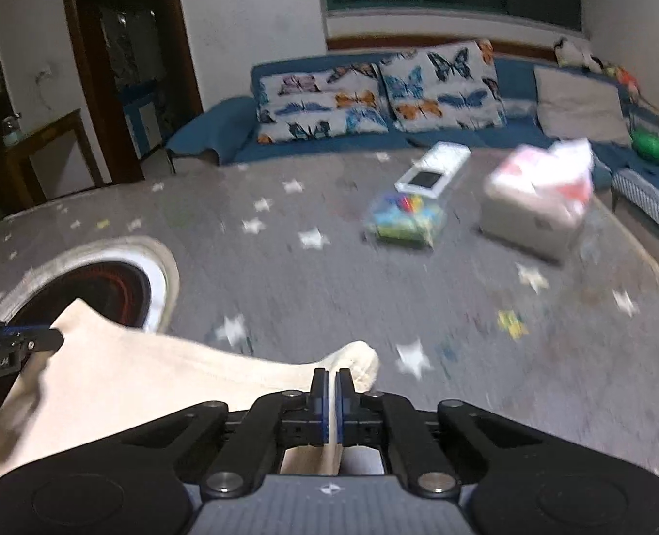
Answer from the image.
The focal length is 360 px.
Query: What's farther from the viewpoint: the point at x=213, y=18 or the point at x=517, y=248? Reply in plain English.
Result: the point at x=213, y=18
Query: Judge whether the point at x=288, y=402 lies more than 0.06 m away from the camera. (yes/no)
Result: Yes.
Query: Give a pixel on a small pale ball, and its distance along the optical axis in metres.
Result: The camera can't see the small pale ball from here.
Query: What depth would a depth sensor at the camera report for the star-patterned worktop at x=330, y=284? Reply in plain English.
Result: Somewhere near 0.279 m.
